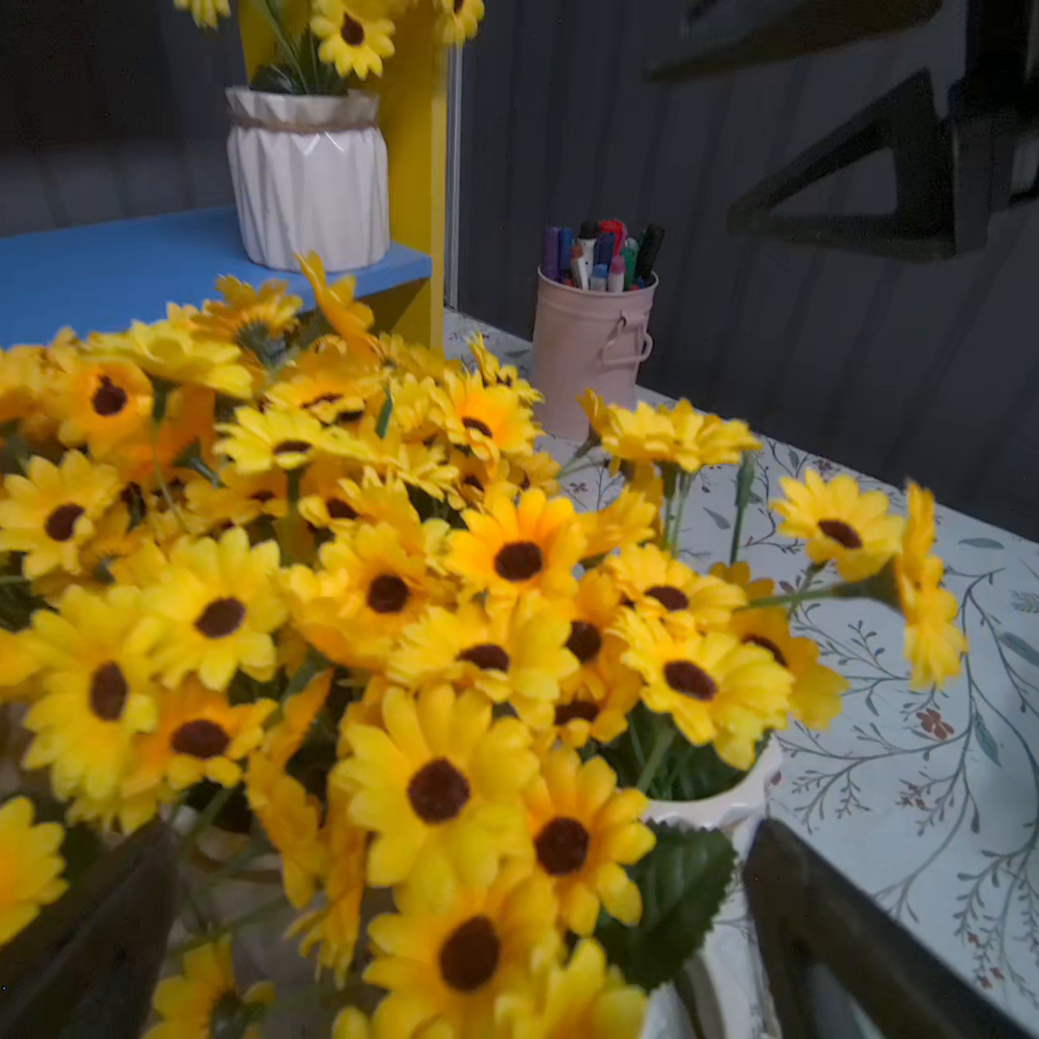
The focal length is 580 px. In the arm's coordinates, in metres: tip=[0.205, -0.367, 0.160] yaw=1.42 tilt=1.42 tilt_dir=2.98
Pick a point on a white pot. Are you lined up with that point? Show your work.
White pot: pixel (305, 145)
Spot straight below the gripper: (456, 868)
Offset right in the image ≈ -0.083 m
Offset up in the image ≈ 0.309 m
Image right, in the arm's axes = (cos(yaw), sin(yaw)) = (cos(1.42), sin(1.42)) = (0.150, 0.989)
Image up, in the arm's axes = (-sin(yaw), cos(yaw)) = (-0.989, 0.150)
Move = offset right × image right + offset up × image up = -0.083 × (0.150, 0.989) + 0.309 × (-0.989, 0.150) = (-0.318, -0.036) m
Target = tip + move = (0.205, -0.367) + (-0.318, -0.036) = (-0.113, -0.403) m
Length of the move = √((-0.318)² + (-0.036)²) = 0.320 m
Lined up (within 0.02 m)? 0.320 ≥ 0.02, so no
